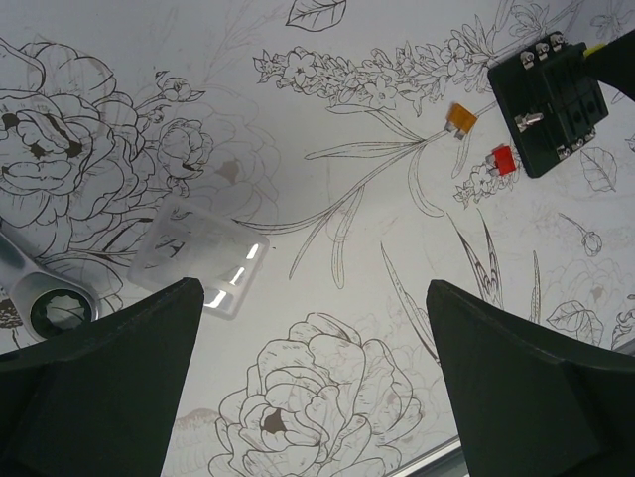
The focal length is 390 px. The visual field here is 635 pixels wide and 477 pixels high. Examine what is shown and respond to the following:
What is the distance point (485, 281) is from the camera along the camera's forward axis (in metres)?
0.281

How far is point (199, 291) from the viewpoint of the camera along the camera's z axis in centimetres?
15.0

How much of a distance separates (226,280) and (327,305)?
0.065 m

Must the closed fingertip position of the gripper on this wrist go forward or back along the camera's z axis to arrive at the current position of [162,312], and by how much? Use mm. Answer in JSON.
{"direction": "back", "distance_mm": 37}

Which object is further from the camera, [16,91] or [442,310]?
[16,91]

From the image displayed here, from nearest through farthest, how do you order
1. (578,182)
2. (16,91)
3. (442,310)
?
(442,310), (16,91), (578,182)

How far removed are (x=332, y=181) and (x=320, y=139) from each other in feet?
0.085

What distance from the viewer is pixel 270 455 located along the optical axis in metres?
0.240

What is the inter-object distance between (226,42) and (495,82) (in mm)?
180

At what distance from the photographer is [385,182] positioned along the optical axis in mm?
250

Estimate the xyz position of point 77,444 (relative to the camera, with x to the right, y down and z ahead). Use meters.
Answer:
(-0.047, 0.040, 0.075)

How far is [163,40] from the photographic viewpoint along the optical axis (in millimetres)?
203

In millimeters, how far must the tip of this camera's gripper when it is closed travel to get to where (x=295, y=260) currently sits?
86

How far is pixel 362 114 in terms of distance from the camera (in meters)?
0.241

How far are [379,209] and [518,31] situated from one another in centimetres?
16.6

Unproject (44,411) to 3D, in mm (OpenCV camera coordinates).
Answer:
(-46, 29, 65)

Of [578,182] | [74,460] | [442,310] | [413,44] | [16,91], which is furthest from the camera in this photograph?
[578,182]

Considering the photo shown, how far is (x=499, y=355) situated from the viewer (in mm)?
91

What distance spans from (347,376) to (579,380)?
0.201 meters

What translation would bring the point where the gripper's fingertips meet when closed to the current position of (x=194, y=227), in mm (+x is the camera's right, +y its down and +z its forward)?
(-62, -25, 66)

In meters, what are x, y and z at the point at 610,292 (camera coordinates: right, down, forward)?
(0.247, 0.044, 0.324)

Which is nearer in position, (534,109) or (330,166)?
(330,166)

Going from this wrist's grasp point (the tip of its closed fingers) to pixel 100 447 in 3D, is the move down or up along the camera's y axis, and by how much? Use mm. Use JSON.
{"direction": "down", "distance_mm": 26}

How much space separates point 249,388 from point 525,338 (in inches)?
7.22

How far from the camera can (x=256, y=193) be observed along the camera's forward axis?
0.225 metres

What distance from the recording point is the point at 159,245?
21.1 centimetres
